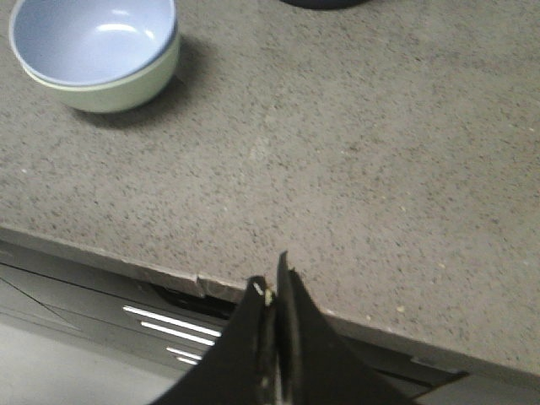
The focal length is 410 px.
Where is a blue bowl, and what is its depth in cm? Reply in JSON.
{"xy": [72, 42], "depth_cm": 37.7}
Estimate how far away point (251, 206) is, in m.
0.318
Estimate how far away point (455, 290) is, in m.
0.275
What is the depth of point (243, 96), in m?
0.381
